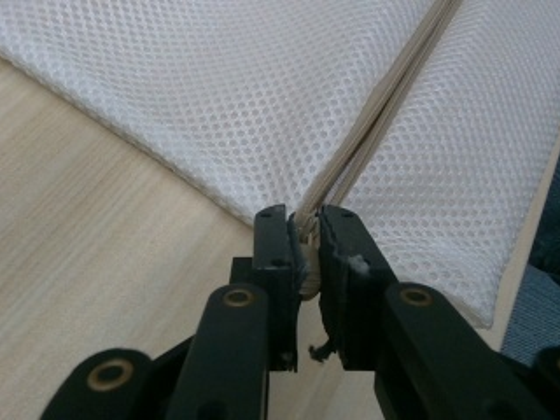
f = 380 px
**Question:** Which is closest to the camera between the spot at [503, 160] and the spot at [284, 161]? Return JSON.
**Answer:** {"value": "spot at [284, 161]"}

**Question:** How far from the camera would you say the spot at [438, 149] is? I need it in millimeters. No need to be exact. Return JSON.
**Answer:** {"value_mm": 154}

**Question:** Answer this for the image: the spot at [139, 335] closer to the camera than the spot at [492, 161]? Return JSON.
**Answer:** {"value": true}

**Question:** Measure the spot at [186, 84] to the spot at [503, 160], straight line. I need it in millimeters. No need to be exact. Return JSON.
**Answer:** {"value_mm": 136}

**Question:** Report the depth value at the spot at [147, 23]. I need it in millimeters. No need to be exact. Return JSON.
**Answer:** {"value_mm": 167}

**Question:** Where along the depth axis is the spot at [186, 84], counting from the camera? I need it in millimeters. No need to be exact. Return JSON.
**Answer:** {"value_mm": 158}

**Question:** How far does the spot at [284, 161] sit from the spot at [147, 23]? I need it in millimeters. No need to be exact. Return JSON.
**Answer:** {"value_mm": 95}

